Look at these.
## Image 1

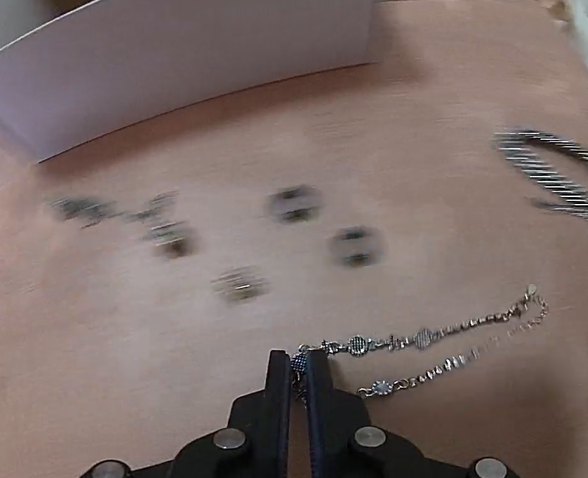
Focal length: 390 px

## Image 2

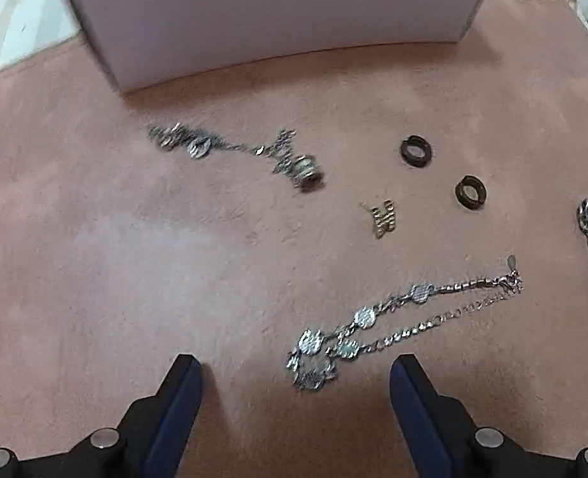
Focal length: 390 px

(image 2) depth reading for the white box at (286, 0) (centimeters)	13.8
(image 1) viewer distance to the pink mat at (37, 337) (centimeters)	13.5
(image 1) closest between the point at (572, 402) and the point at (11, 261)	point at (572, 402)
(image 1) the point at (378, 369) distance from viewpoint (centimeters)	12.7
